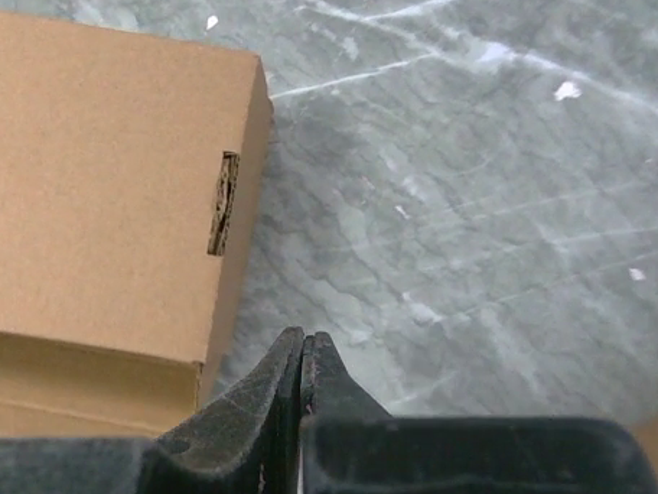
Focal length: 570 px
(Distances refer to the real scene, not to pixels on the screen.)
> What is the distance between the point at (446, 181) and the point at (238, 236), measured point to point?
Roughly 0.086 metres.
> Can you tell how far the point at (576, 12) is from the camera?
Roughly 0.227 metres.
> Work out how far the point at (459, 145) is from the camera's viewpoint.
Roughly 0.221 metres.
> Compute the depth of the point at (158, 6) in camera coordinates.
Roughly 0.221 metres.
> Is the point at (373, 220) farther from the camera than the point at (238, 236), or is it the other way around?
The point at (373, 220).
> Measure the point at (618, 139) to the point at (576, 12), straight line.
Roughly 0.053 metres.
